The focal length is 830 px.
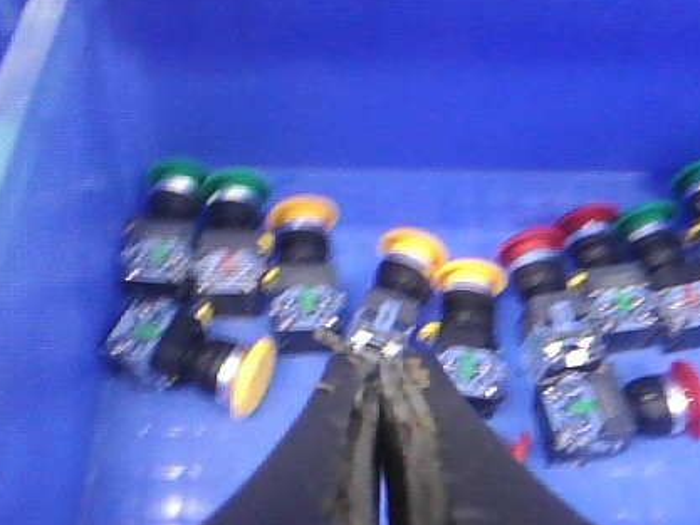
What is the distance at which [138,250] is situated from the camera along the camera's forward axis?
1.406 ft

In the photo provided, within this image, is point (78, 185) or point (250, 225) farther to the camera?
point (250, 225)

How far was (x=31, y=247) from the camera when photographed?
315 mm

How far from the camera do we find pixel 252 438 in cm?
40.1

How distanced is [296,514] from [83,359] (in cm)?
32.5

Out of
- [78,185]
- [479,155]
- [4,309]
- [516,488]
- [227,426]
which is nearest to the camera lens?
[516,488]

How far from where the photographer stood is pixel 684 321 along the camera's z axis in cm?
42.1

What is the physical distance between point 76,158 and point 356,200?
0.175 m

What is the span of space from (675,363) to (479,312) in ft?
0.322

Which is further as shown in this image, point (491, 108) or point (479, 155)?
point (479, 155)

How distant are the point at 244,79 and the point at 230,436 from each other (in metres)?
0.184

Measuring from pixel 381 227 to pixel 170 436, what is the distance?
0.546ft

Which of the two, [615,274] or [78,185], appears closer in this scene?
[78,185]

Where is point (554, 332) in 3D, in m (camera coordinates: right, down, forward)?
(0.102, 0.035, 0.410)

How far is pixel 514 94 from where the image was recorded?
1.481 feet

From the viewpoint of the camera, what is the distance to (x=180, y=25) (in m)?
0.410

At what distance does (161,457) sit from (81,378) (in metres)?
0.053

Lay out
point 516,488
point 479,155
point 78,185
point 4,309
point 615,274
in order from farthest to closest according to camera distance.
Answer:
point 479,155
point 615,274
point 78,185
point 4,309
point 516,488

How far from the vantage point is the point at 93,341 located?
0.391m

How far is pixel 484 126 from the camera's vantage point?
0.472 m

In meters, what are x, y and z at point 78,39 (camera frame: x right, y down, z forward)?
(-0.119, -0.098, 0.365)

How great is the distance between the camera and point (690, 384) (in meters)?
0.395

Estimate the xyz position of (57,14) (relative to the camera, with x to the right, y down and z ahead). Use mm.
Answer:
(-121, -103, 344)
